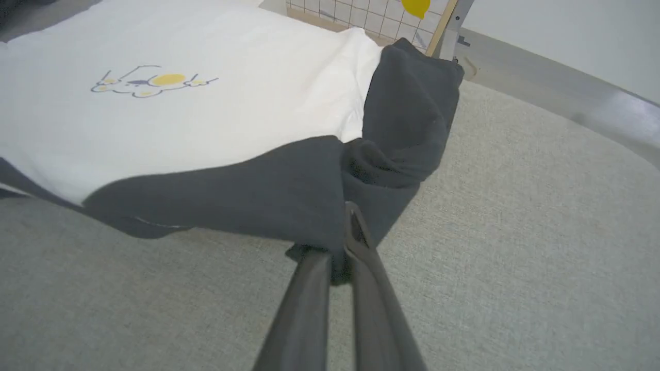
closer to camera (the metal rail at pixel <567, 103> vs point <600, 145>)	Point <600, 145>
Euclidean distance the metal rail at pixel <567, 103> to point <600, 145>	76 cm
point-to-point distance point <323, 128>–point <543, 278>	21 cm
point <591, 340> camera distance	17 cm
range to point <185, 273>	17 cm
